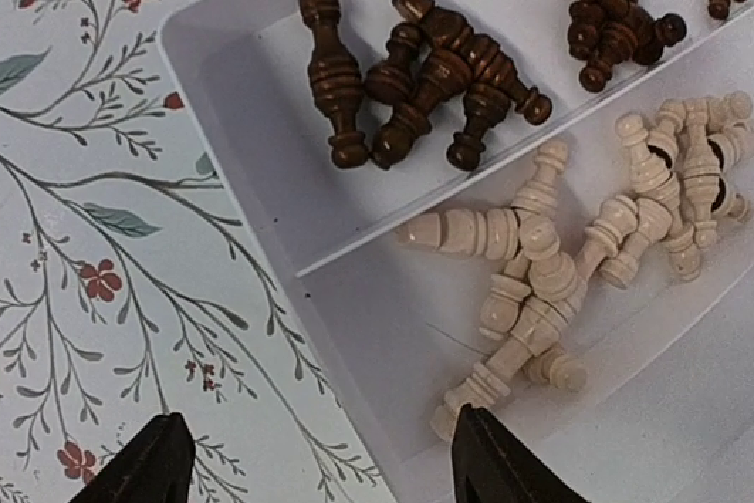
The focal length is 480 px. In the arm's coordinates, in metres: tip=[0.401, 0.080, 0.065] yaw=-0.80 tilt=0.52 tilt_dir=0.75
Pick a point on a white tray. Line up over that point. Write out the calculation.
White tray: pixel (388, 313)
Where the gripper would land: (317, 372)
Gap right in the picture ≈ 0.024 m
Gap up in the picture ≈ 0.017 m
Picture right, in the arm's axes = (cos(yaw), sin(yaw)) = (cos(-0.80), sin(-0.80)) = (0.697, -0.717)
Picture up, in the arm's axes = (-sin(yaw), cos(yaw)) = (0.717, 0.697)
Move = gap right × picture right + gap up × picture up = 0.024 × (0.697, -0.717) + 0.017 × (0.717, 0.697) = (0.029, -0.005) m
Goal = tip + move = (0.401, 0.080) + (0.029, -0.005) = (0.430, 0.075) m
Length of the move = √(0.029² + (-0.005)²) = 0.029 m
Lined up before moving (within 0.02 m)? 0.029 ≥ 0.02, so no
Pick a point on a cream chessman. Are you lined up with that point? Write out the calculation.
Cream chessman: pixel (675, 206)
Where the gripper would land: (317, 372)
Gap right in the picture ≈ 0.131 m
Gap up in the picture ≈ 0.047 m
Picture right, in the arm's axes = (cos(yaw), sin(yaw)) = (cos(-0.80), sin(-0.80)) = (0.697, -0.717)
Picture up, in the arm's axes = (-sin(yaw), cos(yaw)) = (0.717, 0.697)
Move = gap right × picture right + gap up × picture up = 0.131 × (0.697, -0.717) + 0.047 × (0.717, 0.697) = (0.125, -0.061) m
Goal = tip + move = (0.401, 0.080) + (0.125, -0.061) = (0.526, 0.019) m
Length of the move = √(0.125² + (-0.061)²) = 0.139 m
Lined up (within 0.02 m)? 0.139 ≥ 0.02, so no
